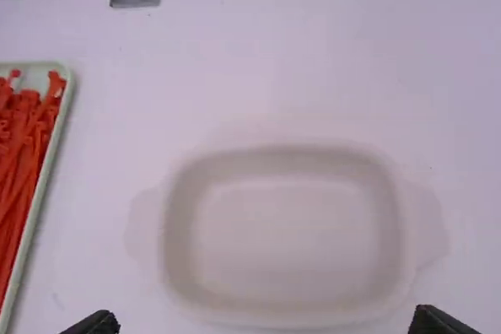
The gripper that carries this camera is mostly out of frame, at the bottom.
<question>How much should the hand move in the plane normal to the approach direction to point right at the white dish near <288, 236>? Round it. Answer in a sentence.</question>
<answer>You'd move 1 inch to the right and 3 inches down.</answer>
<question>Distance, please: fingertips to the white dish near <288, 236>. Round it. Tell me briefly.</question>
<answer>7 inches in a straight line.</answer>
